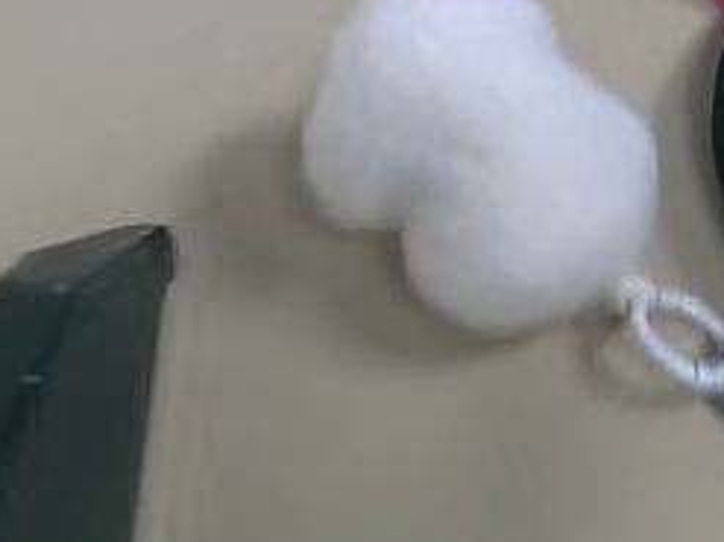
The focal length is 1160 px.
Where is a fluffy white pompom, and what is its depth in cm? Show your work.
Pixel: (458, 133)
Endpoints: (340, 30), (625, 273)
Apparent size = √((625 − 340)² + (273 − 30)²) = 375 px
True size ≈ 6.5 cm
Depth = focal length × true size ÷ apparent size = 1160 × 6.5 ÷ 375 = 20.1 cm
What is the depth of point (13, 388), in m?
0.068
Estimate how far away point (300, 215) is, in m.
0.213
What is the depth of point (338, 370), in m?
0.190
